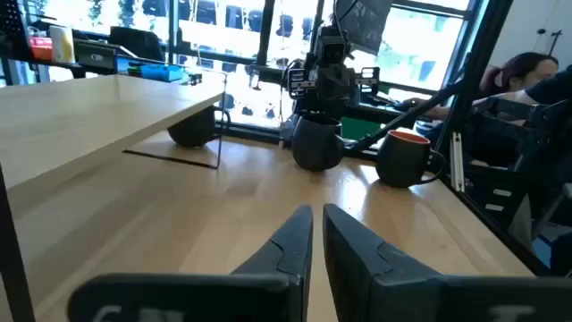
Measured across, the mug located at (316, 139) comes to 4.1 in.
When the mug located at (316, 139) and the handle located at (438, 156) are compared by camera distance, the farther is the handle.
